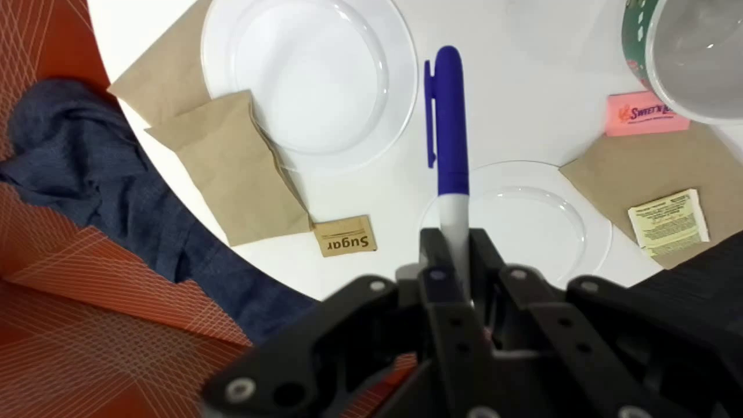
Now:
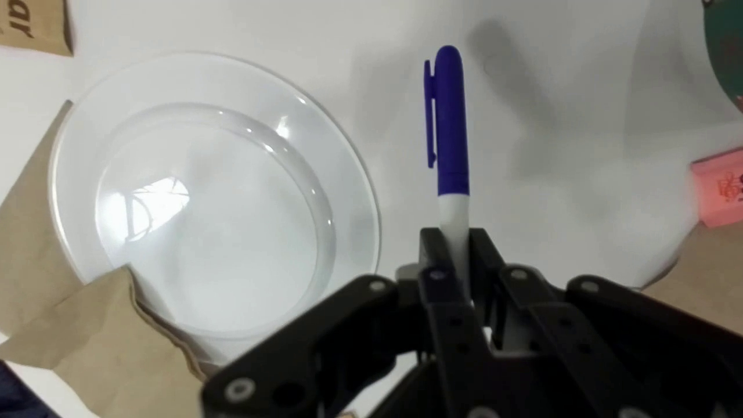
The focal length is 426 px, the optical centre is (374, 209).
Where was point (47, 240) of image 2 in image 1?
[193, 61]
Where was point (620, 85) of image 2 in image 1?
[581, 38]
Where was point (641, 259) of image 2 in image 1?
[565, 149]
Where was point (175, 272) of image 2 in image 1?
[276, 101]
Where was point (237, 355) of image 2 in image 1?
[303, 164]
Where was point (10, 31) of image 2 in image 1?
out of view
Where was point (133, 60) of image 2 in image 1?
out of view
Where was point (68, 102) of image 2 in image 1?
out of view
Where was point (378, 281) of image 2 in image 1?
on the gripper
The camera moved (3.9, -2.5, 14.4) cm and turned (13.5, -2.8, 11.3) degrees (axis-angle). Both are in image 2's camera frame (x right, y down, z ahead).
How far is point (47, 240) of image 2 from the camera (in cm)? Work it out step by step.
Same point in image 1: (193, 61)
Lens distortion: small
Corrected for the turn = (193, 61) rotated by (-13.5, 2.8, -11.3) degrees = (210, 201)
Parallax in x = 210 - 47 = 163 px
Pixels from centre = 210 - 374 = -164 px
Depth = (focal length × move right - pixels from centre × move ahead) / parallax = (426 × 3.9 - (-164) × 14.4) / 163 = (1661.4 - (-2361.6)) / 163 = 4023 / 163 = 24.7 cm
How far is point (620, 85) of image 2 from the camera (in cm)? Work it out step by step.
Same point in image 1: (581, 38)
Lens distortion: small
Corrected for the turn = (581, 38) rotated by (-13.5, 2.8, -11.3) degrees = (565, 107)
Parallax in x = 565 - 620 = -55 px
Pixels from centre = 565 - 374 = 191 px
Depth = (focal length × move right - pixels from centre × move ahead) / parallax = (426 × 3.9 - 191 × 14.4) / (-55) = (1661.4 - 2750.4) / (-55) = -1089 / (-55) = 19.8 cm
